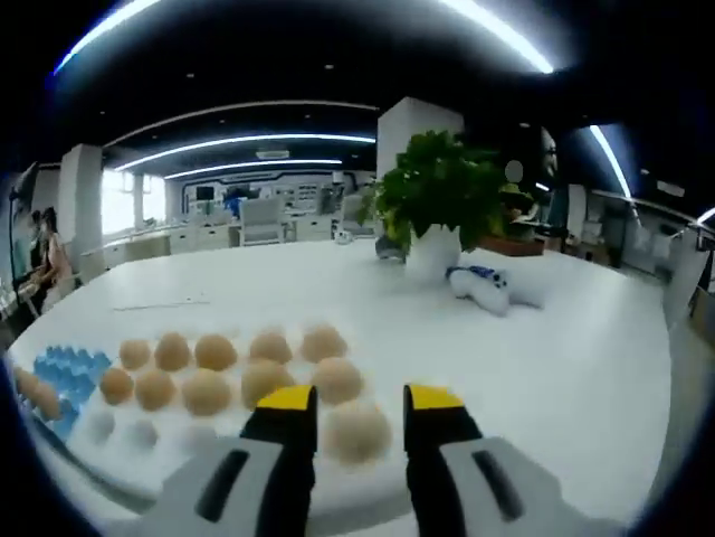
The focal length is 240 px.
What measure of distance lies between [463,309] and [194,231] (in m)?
2.67

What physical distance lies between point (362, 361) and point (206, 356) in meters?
0.16

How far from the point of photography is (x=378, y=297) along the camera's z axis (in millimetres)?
416

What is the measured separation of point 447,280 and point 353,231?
2.25 metres

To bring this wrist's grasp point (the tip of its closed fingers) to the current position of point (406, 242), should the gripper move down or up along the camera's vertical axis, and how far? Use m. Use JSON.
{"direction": "up", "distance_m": 0.124}

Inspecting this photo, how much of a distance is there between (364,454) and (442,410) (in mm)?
70

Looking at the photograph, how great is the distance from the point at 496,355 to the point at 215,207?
6061mm

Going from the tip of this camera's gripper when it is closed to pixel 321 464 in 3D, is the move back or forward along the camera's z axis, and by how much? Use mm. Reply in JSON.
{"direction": "back", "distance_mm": 29}

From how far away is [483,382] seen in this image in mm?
197

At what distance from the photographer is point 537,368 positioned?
198mm

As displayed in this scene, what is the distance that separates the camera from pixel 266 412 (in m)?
0.08

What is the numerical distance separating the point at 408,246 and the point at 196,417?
480mm

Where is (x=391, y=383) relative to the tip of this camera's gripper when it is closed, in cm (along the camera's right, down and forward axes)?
(1.8, 4.6, 7.9)

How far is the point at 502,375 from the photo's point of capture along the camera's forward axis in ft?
0.66

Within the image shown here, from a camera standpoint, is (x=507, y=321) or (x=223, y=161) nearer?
(x=507, y=321)

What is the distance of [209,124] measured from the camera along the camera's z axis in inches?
116.23

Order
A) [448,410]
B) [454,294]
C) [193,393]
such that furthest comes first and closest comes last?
[454,294] → [193,393] → [448,410]

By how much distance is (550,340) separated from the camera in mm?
247

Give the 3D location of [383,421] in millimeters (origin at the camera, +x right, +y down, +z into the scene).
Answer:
(14, 85, 119)

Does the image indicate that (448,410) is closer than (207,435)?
Yes

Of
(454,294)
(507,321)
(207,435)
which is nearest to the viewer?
(207,435)

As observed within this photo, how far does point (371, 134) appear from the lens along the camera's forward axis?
446.4 centimetres

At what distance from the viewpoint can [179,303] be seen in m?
0.35

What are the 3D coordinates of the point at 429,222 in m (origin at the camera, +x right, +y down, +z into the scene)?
(0.136, -0.108, 0.441)

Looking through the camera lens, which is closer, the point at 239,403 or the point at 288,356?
the point at 239,403

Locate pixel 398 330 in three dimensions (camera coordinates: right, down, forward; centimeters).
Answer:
(5.0, 7.1, 30.3)

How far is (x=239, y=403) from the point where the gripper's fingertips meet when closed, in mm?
102
